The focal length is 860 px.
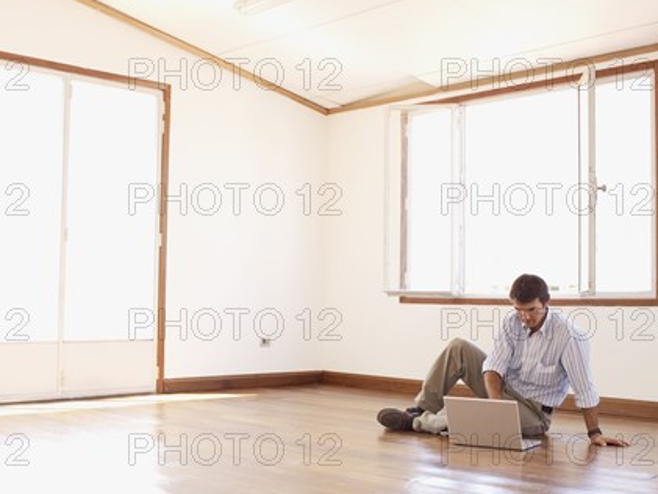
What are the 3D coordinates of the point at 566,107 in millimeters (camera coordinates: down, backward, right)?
(-1006, -6376, 1710)

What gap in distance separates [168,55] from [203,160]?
0.88 meters

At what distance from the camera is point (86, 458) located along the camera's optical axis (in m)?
3.71

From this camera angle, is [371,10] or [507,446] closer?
[507,446]

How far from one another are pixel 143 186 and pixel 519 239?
9.56 ft

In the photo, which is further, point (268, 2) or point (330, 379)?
point (330, 379)

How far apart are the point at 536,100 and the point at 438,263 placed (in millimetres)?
1467

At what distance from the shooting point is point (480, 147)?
6.90 m

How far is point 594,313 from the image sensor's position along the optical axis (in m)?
6.13

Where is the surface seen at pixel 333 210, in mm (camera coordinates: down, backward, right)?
(-339, -8023, 41)

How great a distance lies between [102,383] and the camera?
6.39m

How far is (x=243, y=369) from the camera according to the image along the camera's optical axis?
23.9ft

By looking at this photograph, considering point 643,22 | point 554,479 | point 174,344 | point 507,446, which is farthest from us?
point 174,344

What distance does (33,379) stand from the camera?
5.98 m

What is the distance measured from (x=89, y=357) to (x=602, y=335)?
369 cm

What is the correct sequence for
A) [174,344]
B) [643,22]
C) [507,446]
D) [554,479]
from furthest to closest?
1. [174,344]
2. [643,22]
3. [507,446]
4. [554,479]

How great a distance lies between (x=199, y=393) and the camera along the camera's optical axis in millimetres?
6818

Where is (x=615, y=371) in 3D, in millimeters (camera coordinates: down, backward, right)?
(857, -6022, 1964)

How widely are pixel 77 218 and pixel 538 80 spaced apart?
11.6 feet

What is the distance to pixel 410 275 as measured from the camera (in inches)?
286

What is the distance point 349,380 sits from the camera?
25.1 ft

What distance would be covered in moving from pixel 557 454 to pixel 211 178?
13.2ft
